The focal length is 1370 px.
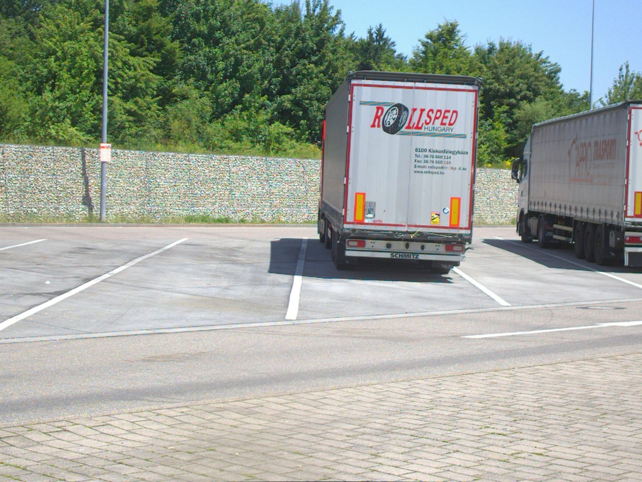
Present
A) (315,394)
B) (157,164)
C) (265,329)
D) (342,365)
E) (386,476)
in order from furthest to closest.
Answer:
(157,164) > (265,329) > (342,365) > (315,394) > (386,476)

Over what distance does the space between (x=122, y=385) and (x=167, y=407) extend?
4.22 ft

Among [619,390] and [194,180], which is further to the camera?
[194,180]

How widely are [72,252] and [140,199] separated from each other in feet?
60.5

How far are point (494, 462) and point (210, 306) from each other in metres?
12.8

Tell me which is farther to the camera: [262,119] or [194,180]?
[262,119]

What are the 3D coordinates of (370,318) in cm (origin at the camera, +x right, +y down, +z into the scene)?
(70, 110, 1954)

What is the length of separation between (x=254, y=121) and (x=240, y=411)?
4765 centimetres

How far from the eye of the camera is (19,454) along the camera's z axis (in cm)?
761

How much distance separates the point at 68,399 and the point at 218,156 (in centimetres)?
4212

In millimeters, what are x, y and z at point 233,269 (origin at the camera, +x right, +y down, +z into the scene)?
(-1783, 573, 27930)

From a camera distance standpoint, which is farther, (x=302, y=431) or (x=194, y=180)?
(x=194, y=180)

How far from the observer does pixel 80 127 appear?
5018cm

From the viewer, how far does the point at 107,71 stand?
53041mm

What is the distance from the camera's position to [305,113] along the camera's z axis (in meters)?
59.9

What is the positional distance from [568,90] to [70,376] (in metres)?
63.9

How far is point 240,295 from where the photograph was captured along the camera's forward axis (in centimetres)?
2246

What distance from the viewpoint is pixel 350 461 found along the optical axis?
769 cm

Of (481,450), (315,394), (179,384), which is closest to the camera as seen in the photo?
(481,450)

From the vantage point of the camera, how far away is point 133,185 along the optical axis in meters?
49.5

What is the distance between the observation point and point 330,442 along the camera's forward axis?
8237 millimetres

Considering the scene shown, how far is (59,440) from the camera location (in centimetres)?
802

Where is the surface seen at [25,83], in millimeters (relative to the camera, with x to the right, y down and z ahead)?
(-10981, -5812, 51014)
